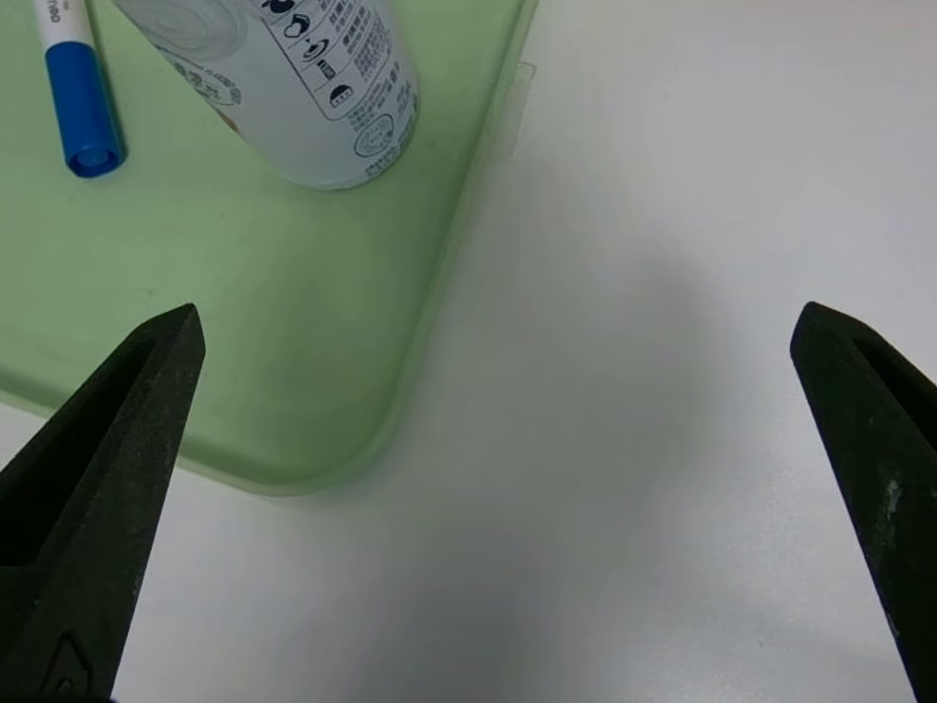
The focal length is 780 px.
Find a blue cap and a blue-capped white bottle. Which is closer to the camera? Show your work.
Blue cap: at (84, 114), depth ≈ 23.0 cm
Blue-capped white bottle: at (255, 0), depth ≈ 13.7 cm
Compare the depths: 13.7 < 23.0
Closer: blue-capped white bottle
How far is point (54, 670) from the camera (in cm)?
7.3
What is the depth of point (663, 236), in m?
0.208
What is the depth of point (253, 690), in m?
0.208
